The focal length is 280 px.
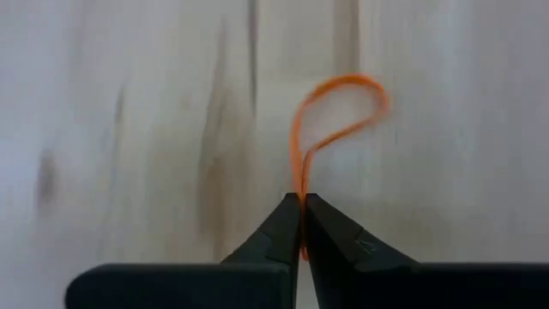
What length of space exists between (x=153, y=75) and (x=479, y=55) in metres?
0.141

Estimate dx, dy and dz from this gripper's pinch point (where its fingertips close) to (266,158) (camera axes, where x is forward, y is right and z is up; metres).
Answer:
(0.005, -0.014, 0.019)

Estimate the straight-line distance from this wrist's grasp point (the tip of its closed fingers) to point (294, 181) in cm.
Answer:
1.1

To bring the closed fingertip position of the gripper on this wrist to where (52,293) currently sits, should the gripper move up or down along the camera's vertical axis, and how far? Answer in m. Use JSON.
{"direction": "down", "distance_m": 0.035}

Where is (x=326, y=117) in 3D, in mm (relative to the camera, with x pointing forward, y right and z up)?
(116, 21, 17)

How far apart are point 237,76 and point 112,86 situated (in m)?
0.052

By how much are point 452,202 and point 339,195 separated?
0.156 feet

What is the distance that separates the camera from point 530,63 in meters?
0.120

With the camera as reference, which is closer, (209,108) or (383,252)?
(383,252)

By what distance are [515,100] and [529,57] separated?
2.1cm

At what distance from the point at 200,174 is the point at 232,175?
0.044 ft

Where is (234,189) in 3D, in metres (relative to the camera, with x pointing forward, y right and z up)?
(0.113, -0.017, -0.013)

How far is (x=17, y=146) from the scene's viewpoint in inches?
4.43

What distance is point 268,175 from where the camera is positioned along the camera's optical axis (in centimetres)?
11.4

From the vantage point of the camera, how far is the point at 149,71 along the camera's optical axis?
0.116 metres

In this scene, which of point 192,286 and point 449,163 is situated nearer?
point 192,286

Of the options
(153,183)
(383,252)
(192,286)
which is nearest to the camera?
(192,286)

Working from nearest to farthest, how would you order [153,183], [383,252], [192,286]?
1. [192,286]
2. [383,252]
3. [153,183]

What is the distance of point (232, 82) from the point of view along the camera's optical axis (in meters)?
0.116

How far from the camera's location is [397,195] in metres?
0.114

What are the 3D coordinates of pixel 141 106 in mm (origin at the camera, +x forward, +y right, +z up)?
(115, -56, 21)

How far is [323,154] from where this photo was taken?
11.5cm

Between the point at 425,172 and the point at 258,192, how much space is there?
2.76 inches

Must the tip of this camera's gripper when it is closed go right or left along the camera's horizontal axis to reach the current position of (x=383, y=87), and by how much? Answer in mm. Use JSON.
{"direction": "right", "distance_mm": 35}

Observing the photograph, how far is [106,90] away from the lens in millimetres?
115

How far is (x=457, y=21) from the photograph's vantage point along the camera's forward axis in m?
0.121

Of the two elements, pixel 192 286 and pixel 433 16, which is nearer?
pixel 192 286
